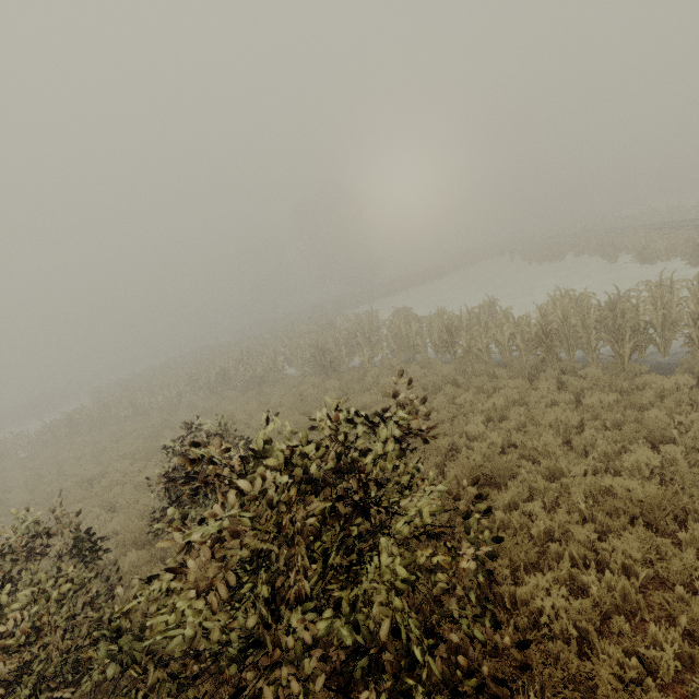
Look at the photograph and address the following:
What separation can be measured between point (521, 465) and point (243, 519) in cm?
620

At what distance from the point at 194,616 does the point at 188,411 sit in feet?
59.4

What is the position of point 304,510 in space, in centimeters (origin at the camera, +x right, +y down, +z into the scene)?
(-44, 158, 343)

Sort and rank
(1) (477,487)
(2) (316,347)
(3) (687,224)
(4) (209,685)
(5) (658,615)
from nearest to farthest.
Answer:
(5) (658,615) < (4) (209,685) < (1) (477,487) < (2) (316,347) < (3) (687,224)

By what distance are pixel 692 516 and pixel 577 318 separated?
7013 millimetres

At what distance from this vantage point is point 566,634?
4176mm

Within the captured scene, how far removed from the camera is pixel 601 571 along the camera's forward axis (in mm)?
4793

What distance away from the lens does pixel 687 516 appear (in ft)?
16.9

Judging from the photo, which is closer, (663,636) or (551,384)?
(663,636)

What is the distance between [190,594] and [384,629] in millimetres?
1918

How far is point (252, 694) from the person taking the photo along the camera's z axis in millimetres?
3066

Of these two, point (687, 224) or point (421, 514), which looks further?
point (687, 224)

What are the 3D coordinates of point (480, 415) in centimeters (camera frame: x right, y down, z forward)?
(327, 166, 877)

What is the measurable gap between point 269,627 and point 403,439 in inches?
84.2

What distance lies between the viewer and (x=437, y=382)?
11.6 m

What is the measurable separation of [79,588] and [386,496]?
4313 mm

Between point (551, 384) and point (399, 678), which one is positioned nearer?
point (399, 678)

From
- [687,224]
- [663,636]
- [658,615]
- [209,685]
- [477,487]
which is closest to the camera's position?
[663,636]

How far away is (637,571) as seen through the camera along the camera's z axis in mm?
4496

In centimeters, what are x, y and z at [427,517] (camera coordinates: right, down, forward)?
(76, 163, 340)
